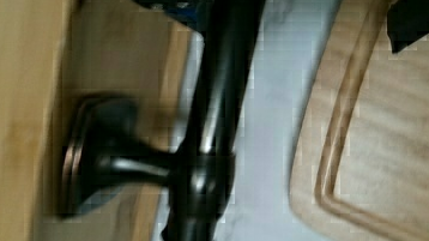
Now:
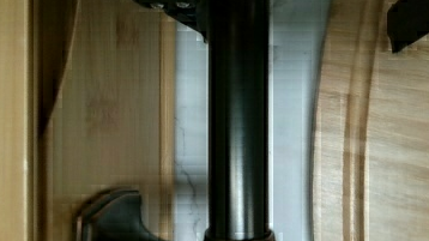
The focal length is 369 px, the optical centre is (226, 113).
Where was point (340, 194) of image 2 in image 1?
[322, 144]
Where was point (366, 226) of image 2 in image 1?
[338, 175]
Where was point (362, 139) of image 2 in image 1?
[353, 100]
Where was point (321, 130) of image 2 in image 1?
[318, 85]
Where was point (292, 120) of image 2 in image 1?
[295, 73]
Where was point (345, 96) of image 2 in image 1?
[346, 58]
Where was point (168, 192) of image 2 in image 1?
[168, 115]
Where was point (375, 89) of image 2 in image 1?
[374, 56]
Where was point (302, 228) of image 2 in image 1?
[283, 170]
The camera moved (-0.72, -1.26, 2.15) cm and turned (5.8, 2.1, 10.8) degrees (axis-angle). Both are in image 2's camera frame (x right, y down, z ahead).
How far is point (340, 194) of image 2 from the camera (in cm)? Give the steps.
Same point in image 1: (322, 144)
Lens distortion: small
With the camera's turn undone = (322, 144) rotated by (-5.8, -2.1, -10.8) degrees = (316, 164)
Disparity in y = 164 - 194 = -30 px
Pixels from centre = 164 - 113 = 51 px
Depth = (focal length * move down - pixels from centre * move ahead) / disparity = (369 * (-1.26) - 51 * 2.15) / (-30) = (-464.94 - 109.65) / (-30) = -574.59 / (-30) = 19.2 cm
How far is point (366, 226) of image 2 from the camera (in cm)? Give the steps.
Same point in image 1: (338, 175)
Lens distortion: small
With the camera's turn undone = (338, 175) rotated by (-5.8, -2.1, -10.8) degrees = (339, 192)
Disparity in y = 192 - 226 = -34 px
Pixels from centre = 192 - 113 = 79 px
Depth = (focal length * move down - pixels from centre * move ahead) / disparity = (369 * (-1.26) - 79 * 2.15) / (-34) = (-464.94 - 169.85) / (-34) = -634.79 / (-34) = 18.7 cm
